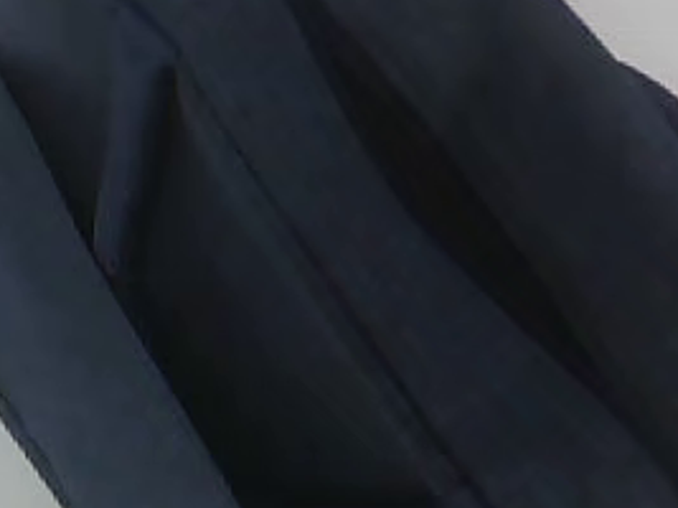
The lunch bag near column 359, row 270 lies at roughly 22.7 centimetres from the camera.
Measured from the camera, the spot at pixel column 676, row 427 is 25.7 centimetres away.
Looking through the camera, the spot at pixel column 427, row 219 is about 26.7 centimetres away.
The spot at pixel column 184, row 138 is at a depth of 24.0 centimetres.
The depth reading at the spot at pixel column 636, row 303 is 26.8 centimetres.
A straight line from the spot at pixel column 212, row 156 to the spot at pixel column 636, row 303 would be 9.8 centimetres long.
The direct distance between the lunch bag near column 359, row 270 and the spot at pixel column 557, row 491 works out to 5.4 centimetres.
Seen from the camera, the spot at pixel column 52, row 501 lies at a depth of 38.3 centimetres.
